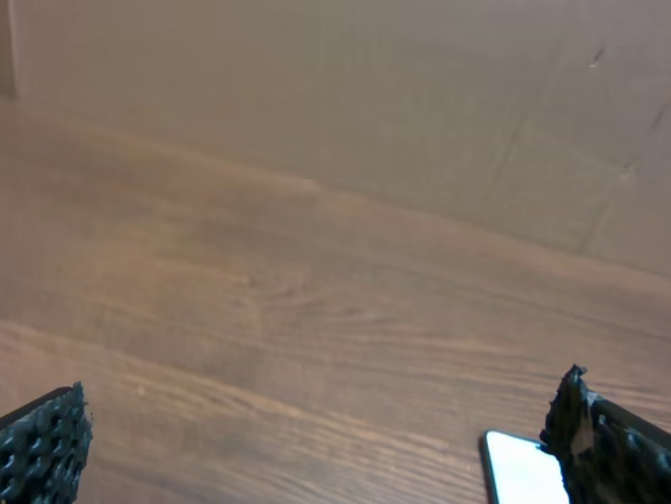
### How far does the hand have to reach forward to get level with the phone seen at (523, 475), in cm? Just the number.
12.4

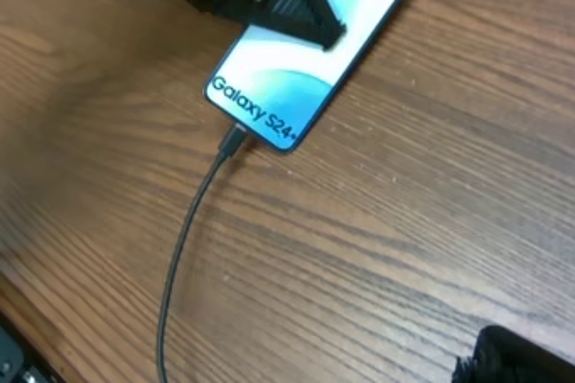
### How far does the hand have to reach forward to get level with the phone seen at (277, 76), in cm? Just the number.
28.6

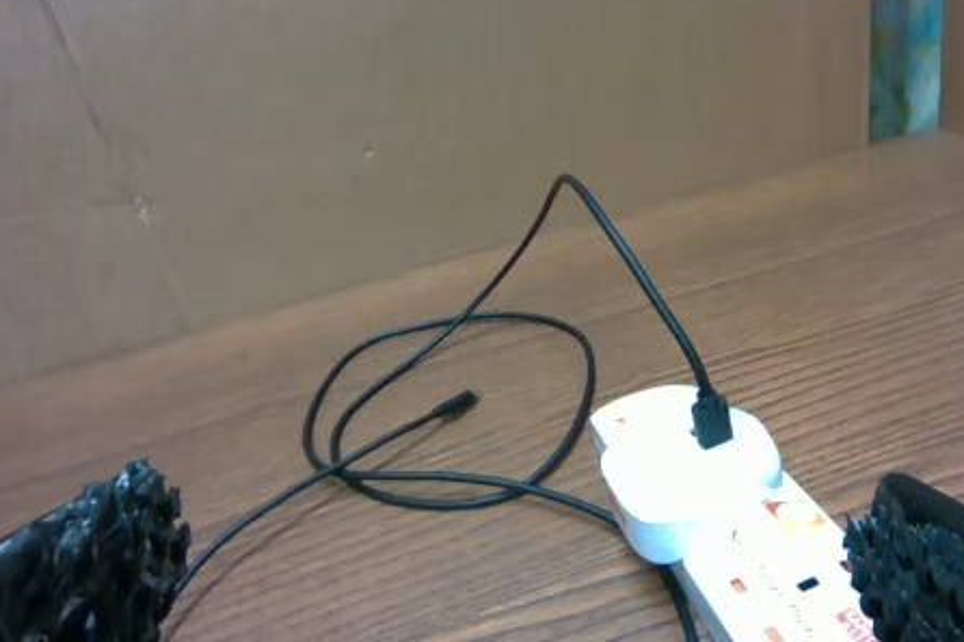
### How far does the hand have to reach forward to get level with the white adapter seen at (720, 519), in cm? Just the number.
13.1

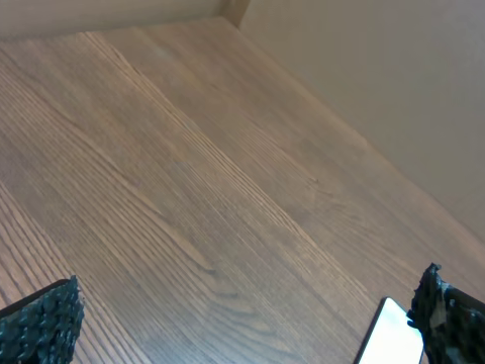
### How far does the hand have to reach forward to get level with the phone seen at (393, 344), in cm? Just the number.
22.6

